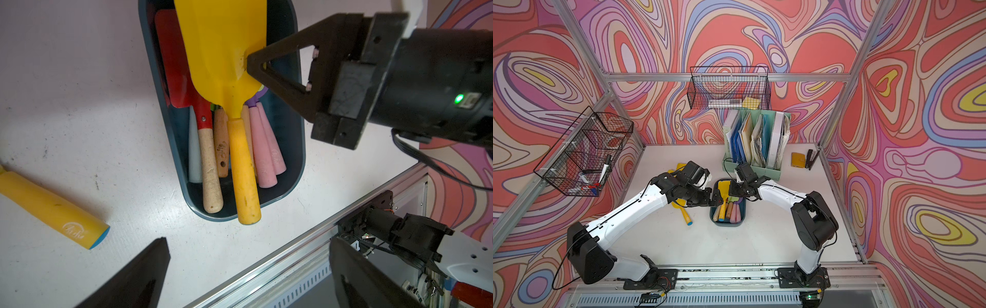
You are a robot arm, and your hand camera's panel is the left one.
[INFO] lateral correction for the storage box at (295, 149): right
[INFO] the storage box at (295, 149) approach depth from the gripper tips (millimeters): 156
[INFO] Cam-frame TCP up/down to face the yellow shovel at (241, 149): up
